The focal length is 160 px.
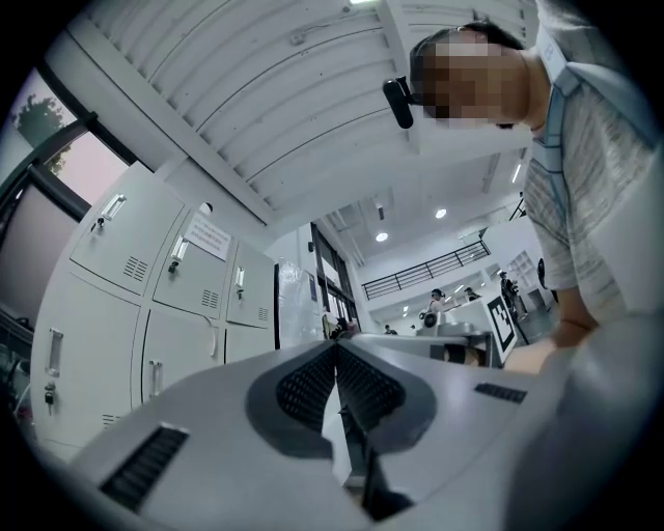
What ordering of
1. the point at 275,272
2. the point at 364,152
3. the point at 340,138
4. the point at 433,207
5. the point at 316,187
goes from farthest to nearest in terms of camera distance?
the point at 433,207 → the point at 316,187 → the point at 364,152 → the point at 340,138 → the point at 275,272

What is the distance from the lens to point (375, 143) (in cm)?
133.1

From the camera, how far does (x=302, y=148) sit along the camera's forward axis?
1.296 metres

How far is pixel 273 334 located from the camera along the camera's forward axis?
0.763m

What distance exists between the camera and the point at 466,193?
167.88 inches

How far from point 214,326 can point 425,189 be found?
18.357 ft

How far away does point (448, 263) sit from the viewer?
5.378m

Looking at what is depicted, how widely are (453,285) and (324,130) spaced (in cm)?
656.8

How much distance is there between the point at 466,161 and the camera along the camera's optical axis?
4.083 feet

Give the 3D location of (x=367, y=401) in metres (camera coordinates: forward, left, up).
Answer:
(0.070, -0.019, -0.076)

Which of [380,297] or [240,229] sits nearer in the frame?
[240,229]

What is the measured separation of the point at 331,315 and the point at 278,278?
1.552 m

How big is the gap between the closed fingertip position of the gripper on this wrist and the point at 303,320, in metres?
1.106

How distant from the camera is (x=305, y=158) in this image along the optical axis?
4.535 ft

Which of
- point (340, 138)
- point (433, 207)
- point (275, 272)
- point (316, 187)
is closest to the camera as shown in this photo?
point (275, 272)

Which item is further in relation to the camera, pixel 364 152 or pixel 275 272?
pixel 364 152

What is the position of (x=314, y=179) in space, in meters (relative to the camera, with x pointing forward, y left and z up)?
(1.601, 0.202, 0.940)

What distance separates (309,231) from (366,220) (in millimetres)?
2624

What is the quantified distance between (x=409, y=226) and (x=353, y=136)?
502.2cm

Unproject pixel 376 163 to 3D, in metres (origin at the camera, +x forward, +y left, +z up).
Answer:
(1.497, -0.463, 1.104)

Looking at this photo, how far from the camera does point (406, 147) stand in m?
1.372

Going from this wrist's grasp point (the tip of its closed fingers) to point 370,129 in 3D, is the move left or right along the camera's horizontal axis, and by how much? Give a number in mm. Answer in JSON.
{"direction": "right", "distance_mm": 351}

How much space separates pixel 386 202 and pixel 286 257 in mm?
3852

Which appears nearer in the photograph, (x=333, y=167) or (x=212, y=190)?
(x=212, y=190)

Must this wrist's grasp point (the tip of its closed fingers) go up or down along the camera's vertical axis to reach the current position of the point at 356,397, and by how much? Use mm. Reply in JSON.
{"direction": "down", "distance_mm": 28}

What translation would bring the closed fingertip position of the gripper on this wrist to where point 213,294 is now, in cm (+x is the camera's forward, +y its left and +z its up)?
(42.7, 48.9, -6.3)

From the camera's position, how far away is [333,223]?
16.213 feet
